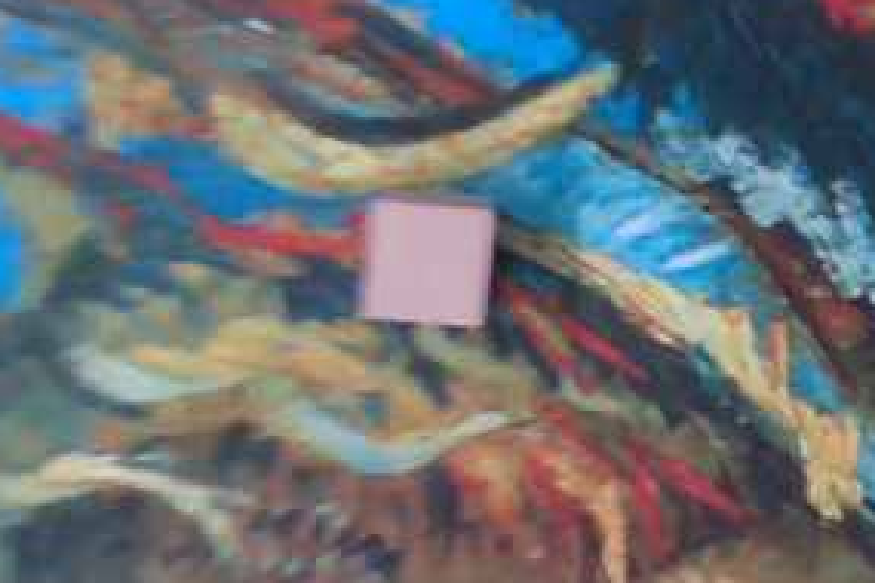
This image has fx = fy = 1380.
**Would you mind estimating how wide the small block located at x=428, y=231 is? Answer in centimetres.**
about 3.1 cm

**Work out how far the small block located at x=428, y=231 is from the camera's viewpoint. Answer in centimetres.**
about 33.7 cm

